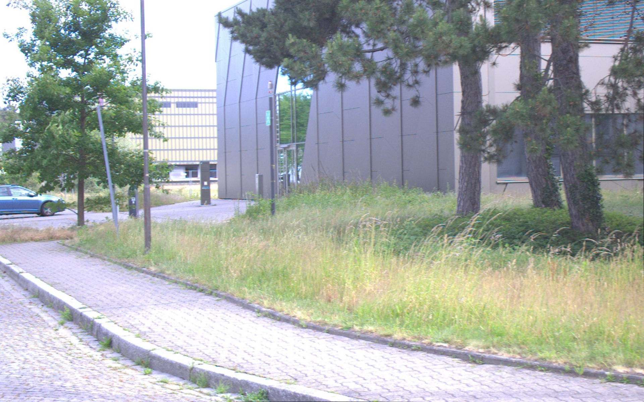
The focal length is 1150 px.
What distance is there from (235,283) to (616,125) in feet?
26.8

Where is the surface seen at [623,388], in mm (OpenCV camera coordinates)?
(2143, 1346, 8106)

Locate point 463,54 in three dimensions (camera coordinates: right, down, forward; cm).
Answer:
(234, -231, 1872)

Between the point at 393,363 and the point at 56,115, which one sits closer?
the point at 393,363

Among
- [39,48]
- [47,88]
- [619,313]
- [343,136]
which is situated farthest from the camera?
[343,136]

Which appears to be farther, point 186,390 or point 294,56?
point 294,56

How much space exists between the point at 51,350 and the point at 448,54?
9352 millimetres

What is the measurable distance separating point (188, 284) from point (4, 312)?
2428 millimetres

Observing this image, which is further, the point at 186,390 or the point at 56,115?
the point at 56,115

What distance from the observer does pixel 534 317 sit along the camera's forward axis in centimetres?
962

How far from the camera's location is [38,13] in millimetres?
29701

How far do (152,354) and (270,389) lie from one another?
6.87 ft

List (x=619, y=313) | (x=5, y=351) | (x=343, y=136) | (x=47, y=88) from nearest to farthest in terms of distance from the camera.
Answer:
(x=619, y=313), (x=5, y=351), (x=47, y=88), (x=343, y=136)

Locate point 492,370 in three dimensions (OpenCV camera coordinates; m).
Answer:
(1.33, 1.33, 8.84)

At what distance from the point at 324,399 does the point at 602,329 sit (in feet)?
8.25

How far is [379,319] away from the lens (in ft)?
34.7

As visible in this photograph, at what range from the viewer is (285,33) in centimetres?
2140

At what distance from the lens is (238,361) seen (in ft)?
30.9

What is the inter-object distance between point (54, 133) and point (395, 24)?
40.7 feet

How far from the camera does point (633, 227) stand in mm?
23934

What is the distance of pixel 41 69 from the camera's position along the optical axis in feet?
94.4

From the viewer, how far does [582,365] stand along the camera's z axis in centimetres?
850

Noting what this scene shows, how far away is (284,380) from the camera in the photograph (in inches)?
340
